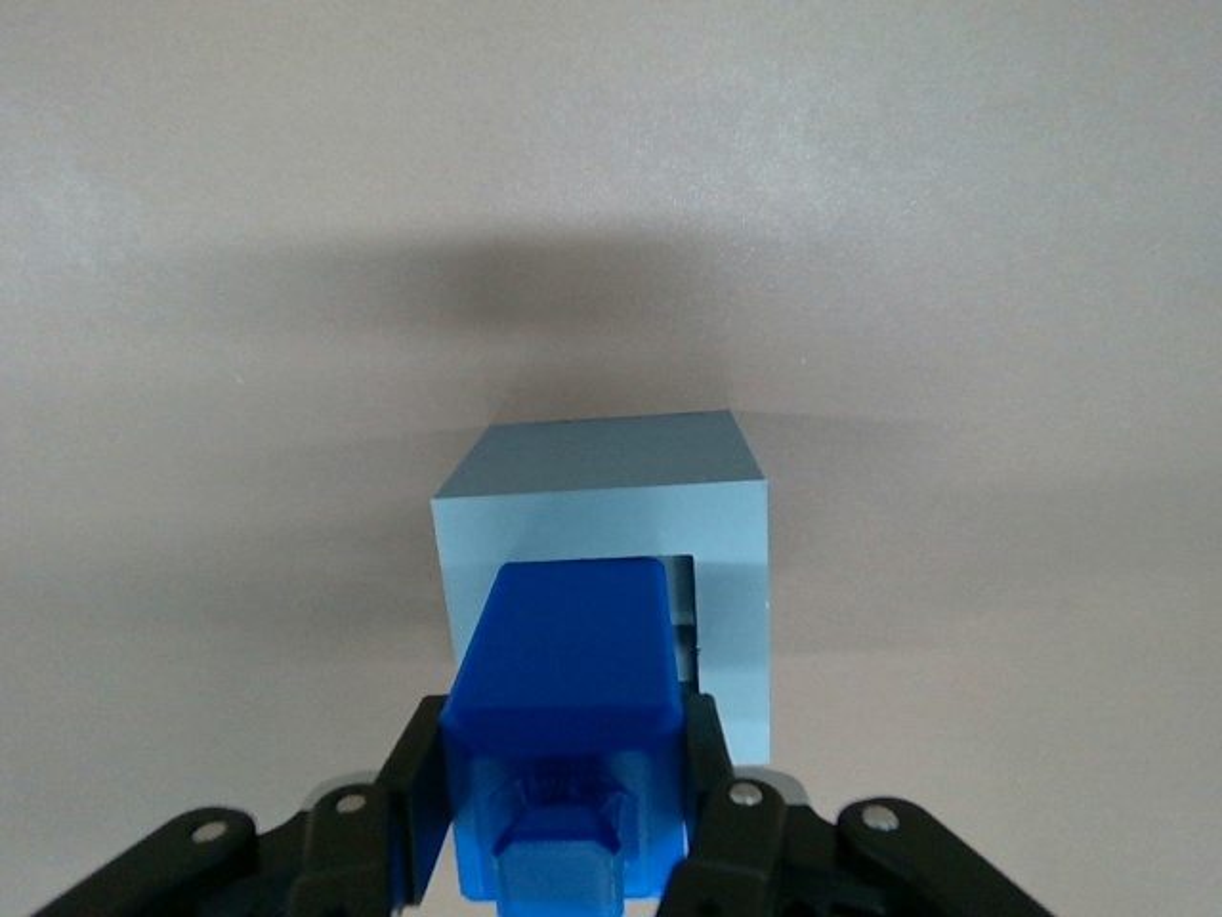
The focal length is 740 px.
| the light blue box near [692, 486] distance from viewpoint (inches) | 7.6 |
